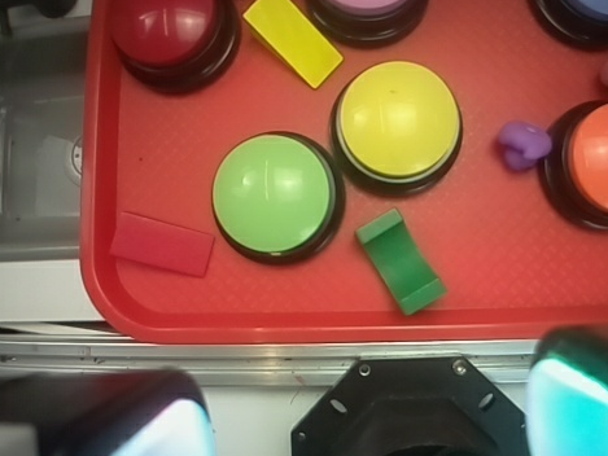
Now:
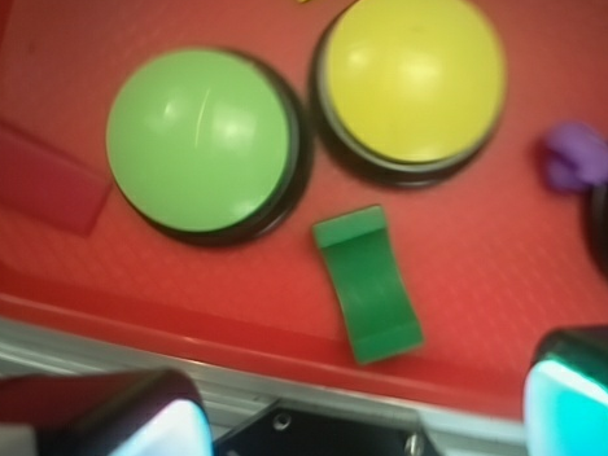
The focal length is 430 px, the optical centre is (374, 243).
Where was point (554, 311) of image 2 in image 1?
[539, 256]
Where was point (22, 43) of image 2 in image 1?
[132, 157]
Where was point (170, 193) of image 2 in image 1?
[261, 230]
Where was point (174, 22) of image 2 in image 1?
[233, 122]
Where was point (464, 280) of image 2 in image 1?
[468, 248]
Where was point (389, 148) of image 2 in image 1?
[393, 169]
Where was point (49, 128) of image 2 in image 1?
[165, 210]
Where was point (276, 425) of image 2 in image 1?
[361, 373]
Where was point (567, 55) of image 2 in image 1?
[502, 76]
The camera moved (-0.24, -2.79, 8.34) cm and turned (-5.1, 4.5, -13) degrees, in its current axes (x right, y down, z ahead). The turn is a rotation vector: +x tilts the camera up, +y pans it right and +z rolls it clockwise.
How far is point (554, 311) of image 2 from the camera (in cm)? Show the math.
In image 1: (539, 256)
Lens distortion: small
With the camera's turn undone = (539, 256) rotated by (5.1, -4.5, 13) degrees = (499, 250)
Disparity in y = 250 - 311 = -61 px
Pixels from centre = 250 - 243 = 7 px
Depth = (focal length · move down - pixels from centre · move ahead) / disparity = (430 · (-2.79) - 7 · 8.34) / (-61) = (-1199.7 - 58.38) / (-61) = -1258.08 / (-61) = 20.6 cm
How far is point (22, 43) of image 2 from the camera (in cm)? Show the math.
In image 1: (132, 157)
Lens distortion: too large to triangulate
Estimated depth ≈ 18.5 cm
